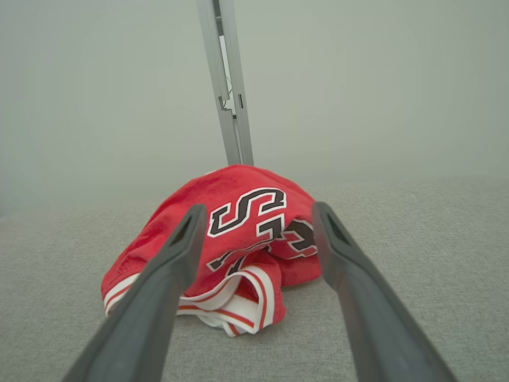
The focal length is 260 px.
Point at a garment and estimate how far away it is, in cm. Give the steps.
Location: (257, 258)
Edge pixels: (203, 321), (231, 166)
Apparent size = √((231 − 203)² + (321 − 166)²) = 158 px
True size ≈ 14.1 cm
Distance from the camera = focal length × true size ÷ apparent size = 260 × 14.1 ÷ 158 = 23.2 cm
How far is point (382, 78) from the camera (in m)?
0.621
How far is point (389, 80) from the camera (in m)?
0.621
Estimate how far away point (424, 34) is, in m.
0.571
